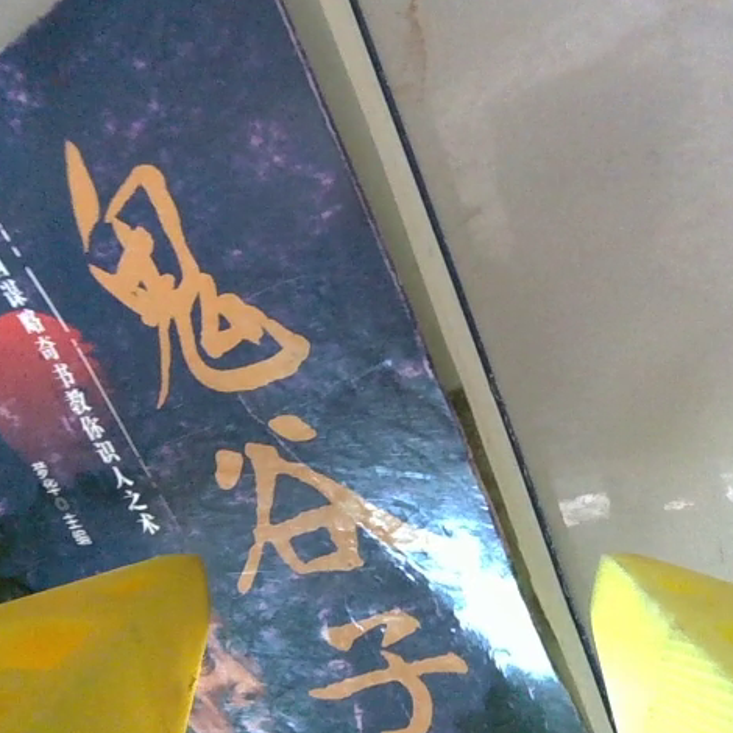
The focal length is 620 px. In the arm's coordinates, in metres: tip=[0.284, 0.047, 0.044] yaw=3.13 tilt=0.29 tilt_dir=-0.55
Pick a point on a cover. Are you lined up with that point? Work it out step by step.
Cover: at (161, 354)
Spot straight below the gripper: (438, 487)
Error right in the picture ~ -0.060 m
Error up in the picture ~ 0.023 m
Picture right, in the arm's axes = (cos(yaw), sin(yaw)) = (cos(3.13), sin(3.13)) = (-1.000, 0.012)
Picture up, in the arm's axes = (-sin(yaw), cos(yaw)) = (-0.012, -1.000)
Move = error right * picture right + error up * picture up = -0.060 * (-1.000, 0.012) + 0.023 * (-0.012, -1.000) = (0.060, -0.024) m
New position = tip + move = (0.284, 0.047) + (0.060, -0.024) = (0.344, 0.023) m
Distance to move = sqrt(0.060**2 + (-0.024)**2) = 0.065 m
Lined up (within 0.02 m)? 0.065 >= 0.02, so no
